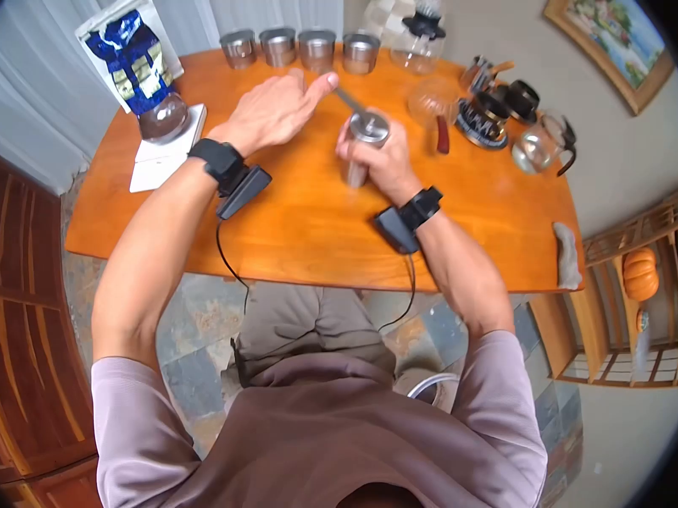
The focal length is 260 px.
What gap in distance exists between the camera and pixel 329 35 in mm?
395

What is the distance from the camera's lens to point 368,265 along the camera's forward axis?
373 mm

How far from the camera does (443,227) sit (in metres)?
0.325

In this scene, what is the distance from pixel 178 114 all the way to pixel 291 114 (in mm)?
304

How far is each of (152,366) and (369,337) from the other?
17.01 inches

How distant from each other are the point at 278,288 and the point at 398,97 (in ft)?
1.492

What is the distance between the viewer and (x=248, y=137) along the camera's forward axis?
222 millimetres

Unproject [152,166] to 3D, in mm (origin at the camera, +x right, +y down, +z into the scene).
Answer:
(-332, -157, 361)

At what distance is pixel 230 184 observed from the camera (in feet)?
0.783

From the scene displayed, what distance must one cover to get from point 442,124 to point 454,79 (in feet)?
0.934

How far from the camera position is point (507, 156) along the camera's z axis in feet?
1.450

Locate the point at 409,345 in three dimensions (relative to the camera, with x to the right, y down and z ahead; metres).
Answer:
(0.307, 0.388, 1.040)

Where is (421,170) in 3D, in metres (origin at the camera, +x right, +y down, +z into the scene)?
(0.144, -0.143, 0.420)

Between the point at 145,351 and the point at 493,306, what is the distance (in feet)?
1.293

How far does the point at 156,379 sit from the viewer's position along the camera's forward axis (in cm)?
16.6

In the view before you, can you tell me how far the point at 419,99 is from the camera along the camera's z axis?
0.407m

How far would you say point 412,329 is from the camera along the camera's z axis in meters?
1.069
